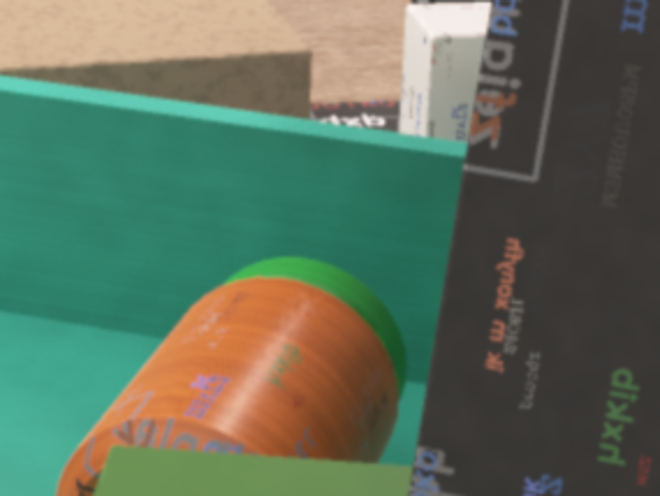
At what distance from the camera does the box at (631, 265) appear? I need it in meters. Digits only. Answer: 0.302
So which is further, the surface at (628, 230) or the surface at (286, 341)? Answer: surface at (286, 341)
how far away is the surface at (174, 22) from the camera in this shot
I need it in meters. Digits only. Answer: 0.657
